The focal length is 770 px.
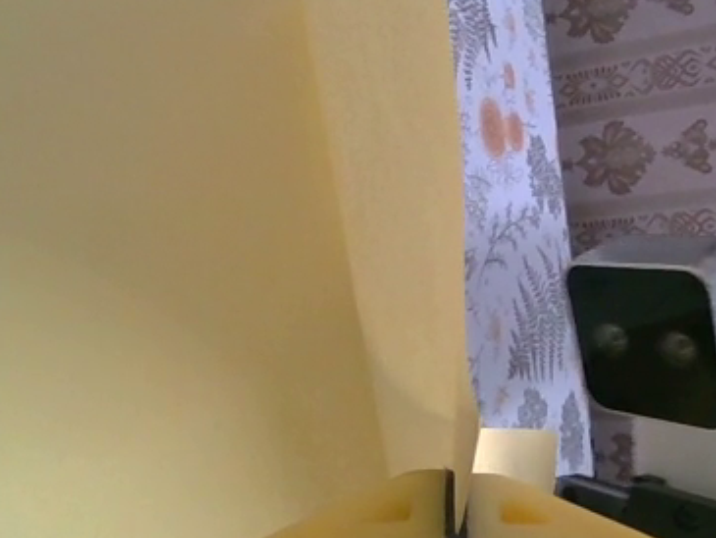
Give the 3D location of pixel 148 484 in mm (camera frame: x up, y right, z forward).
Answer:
(-51, -49, 191)

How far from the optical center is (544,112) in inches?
23.11

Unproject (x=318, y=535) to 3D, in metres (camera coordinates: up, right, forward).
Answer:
(-0.026, -0.004, 0.076)

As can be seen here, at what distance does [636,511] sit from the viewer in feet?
0.61

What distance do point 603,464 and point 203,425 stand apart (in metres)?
0.55

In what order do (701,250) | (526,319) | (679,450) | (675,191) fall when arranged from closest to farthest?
(701,250) < (679,450) < (526,319) < (675,191)

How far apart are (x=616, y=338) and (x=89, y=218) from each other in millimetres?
127

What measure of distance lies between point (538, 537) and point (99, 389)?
137 millimetres

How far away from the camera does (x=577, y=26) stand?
687 millimetres

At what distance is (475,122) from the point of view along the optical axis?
474 millimetres

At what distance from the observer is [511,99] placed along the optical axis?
0.53 meters

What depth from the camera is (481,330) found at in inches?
17.92

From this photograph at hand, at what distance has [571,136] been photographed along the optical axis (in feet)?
2.30

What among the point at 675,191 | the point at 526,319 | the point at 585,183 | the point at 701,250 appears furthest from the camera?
the point at 585,183

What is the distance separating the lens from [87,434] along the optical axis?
186 millimetres

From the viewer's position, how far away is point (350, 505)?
0.271ft

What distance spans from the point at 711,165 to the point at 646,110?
76 mm

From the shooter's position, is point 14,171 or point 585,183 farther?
point 585,183

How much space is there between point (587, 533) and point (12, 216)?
148 millimetres

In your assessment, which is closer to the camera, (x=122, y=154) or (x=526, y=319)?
(x=122, y=154)

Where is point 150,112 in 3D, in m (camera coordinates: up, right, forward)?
(0.037, -0.049, 0.187)

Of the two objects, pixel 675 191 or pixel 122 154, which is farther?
pixel 675 191

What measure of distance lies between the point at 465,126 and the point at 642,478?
0.30 metres
